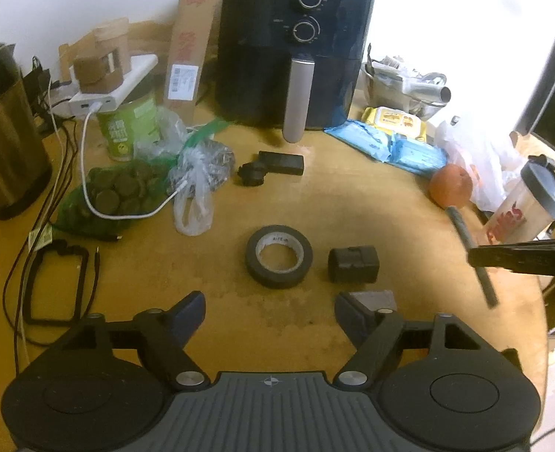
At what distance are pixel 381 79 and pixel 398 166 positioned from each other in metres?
0.194

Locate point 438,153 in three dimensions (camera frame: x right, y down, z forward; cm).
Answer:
(30.9, -14.1, 45.1)

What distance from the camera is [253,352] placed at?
0.243m

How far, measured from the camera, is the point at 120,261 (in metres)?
0.278

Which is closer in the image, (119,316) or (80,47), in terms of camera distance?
(119,316)

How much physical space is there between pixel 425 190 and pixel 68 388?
0.514m

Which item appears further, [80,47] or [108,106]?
[80,47]

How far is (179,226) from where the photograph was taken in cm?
31.2

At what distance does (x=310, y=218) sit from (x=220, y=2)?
1.218ft

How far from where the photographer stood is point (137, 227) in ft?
1.014

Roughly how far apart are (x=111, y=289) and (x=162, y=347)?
237 mm

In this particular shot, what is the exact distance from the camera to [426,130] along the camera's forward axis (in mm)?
534

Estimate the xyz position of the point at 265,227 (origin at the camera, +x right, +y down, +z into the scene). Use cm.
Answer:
(-1.4, 0.2, 31.4)

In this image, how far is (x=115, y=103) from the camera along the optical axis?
260 millimetres

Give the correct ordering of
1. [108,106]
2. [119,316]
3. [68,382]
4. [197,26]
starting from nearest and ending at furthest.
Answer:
[68,382], [119,316], [108,106], [197,26]

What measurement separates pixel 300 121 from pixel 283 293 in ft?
0.814

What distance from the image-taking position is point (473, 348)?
67mm

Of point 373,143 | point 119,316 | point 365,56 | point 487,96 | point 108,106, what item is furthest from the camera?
point 487,96

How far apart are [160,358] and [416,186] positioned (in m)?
0.477

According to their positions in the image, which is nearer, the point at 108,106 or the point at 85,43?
the point at 108,106

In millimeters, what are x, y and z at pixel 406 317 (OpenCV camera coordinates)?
(151, 106, 282)

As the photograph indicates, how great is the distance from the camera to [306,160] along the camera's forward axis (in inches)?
17.01

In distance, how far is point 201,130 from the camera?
38.4 cm
